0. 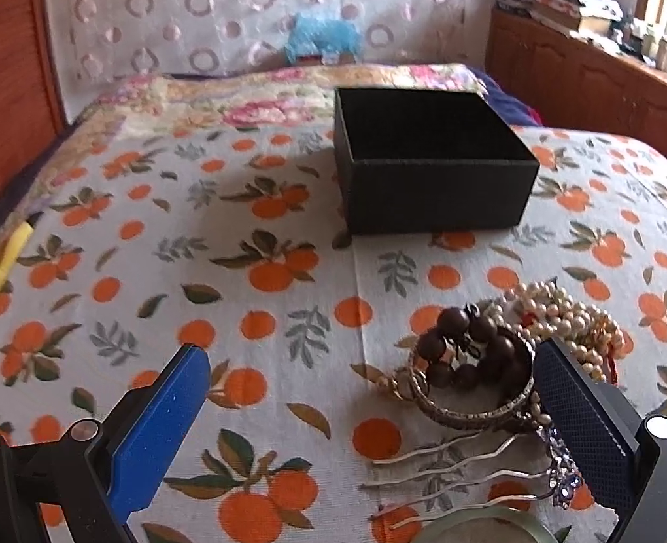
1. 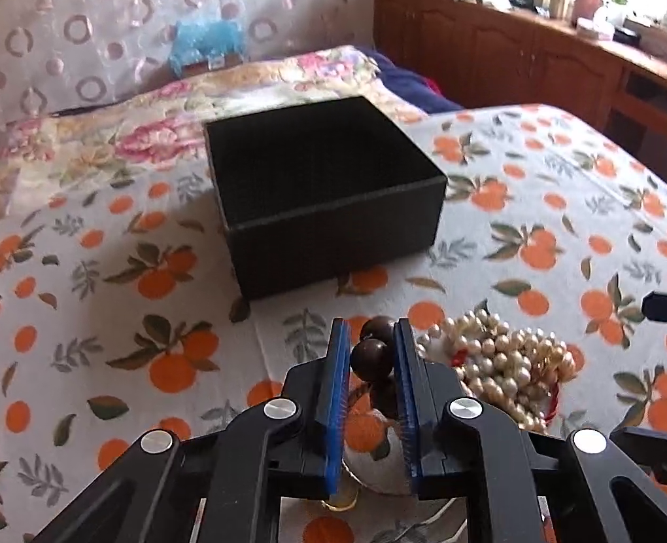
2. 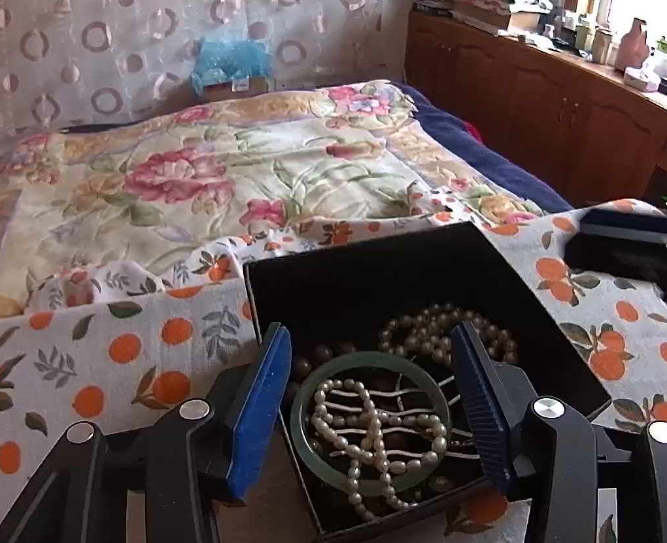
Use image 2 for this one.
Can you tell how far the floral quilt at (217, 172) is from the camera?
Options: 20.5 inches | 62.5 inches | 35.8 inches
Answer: 35.8 inches
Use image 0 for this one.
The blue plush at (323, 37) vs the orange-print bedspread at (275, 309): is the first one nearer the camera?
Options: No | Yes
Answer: No
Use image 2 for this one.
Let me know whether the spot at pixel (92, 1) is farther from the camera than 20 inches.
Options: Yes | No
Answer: Yes
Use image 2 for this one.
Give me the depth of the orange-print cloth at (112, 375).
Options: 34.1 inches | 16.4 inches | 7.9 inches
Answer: 7.9 inches
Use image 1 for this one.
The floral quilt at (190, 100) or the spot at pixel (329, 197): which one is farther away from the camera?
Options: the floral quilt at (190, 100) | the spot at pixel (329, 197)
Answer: the floral quilt at (190, 100)
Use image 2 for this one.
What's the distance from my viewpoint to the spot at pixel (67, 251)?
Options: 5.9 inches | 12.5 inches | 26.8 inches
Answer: 26.8 inches
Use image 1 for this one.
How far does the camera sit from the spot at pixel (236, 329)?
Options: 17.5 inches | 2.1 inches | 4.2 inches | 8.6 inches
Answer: 8.6 inches
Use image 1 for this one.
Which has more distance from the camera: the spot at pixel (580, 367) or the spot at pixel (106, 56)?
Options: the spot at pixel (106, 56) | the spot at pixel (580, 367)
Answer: the spot at pixel (106, 56)
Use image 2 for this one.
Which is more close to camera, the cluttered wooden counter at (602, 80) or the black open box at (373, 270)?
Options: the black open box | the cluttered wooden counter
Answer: the black open box
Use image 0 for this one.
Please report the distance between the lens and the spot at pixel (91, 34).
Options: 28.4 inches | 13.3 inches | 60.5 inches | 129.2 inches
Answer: 60.5 inches
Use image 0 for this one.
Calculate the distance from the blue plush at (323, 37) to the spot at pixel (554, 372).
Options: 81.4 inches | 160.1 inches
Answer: 81.4 inches
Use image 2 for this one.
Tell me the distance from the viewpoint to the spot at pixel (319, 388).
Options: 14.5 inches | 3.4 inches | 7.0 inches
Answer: 7.0 inches
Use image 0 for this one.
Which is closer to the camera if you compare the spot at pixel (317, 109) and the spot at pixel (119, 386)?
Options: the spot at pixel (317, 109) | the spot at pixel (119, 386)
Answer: the spot at pixel (119, 386)
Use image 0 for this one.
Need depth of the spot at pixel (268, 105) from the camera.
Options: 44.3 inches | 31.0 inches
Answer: 44.3 inches
